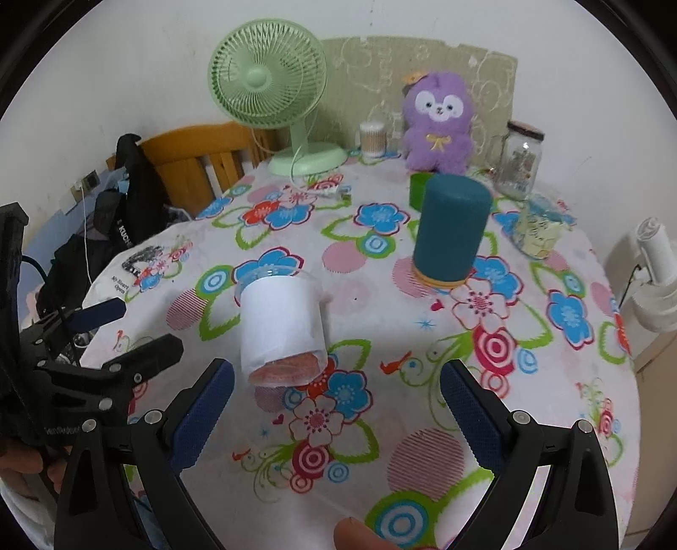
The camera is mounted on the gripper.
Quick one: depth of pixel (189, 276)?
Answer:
approximately 307 mm
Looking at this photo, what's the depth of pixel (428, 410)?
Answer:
approximately 179 mm
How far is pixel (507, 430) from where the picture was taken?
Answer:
approximately 61 mm
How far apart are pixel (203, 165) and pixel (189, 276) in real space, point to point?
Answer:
approximately 614 mm
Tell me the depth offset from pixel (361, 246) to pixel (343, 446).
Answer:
approximately -145 mm
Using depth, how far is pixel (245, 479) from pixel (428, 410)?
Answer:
approximately 152 mm
